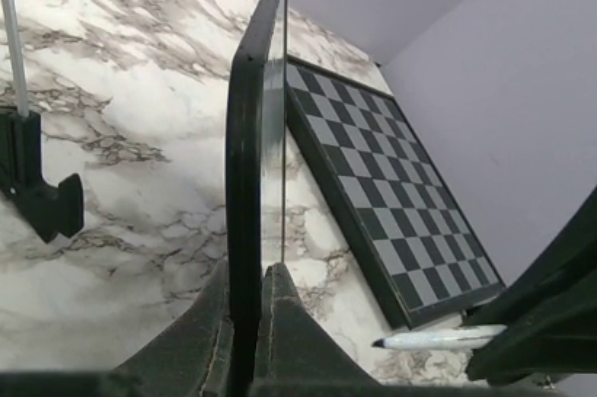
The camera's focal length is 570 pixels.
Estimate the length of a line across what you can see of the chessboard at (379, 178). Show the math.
True size ≈ 31.1 cm
Edges: (323, 70), (451, 314)
Size in pixels = √((451 - 323)² + (314 - 70)²) = 276 px
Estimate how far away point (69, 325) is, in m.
0.275
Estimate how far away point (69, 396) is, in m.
0.034
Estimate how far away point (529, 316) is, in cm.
26.1
